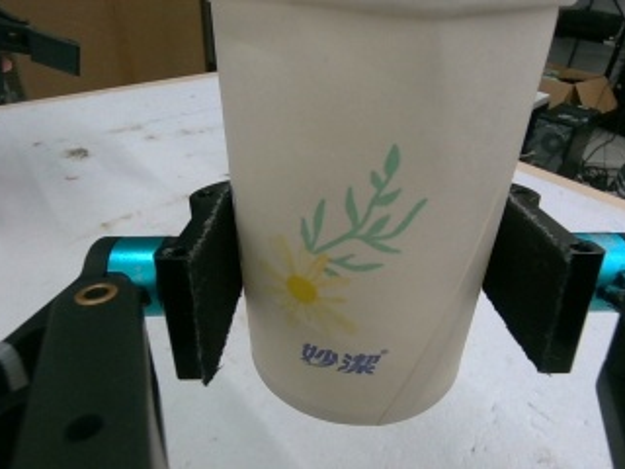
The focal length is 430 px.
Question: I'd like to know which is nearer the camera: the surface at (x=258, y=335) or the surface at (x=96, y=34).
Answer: the surface at (x=258, y=335)

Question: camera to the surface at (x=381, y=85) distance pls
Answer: 6.2 centimeters

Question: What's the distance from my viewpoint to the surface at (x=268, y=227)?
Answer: 8.1 centimeters

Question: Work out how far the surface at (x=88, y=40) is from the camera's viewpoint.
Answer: 169.9 centimeters

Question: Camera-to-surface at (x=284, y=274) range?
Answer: 8.4 centimeters

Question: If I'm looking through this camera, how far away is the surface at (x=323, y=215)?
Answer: 7.4 centimeters

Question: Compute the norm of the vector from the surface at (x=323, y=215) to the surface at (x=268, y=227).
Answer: 1.3 centimeters

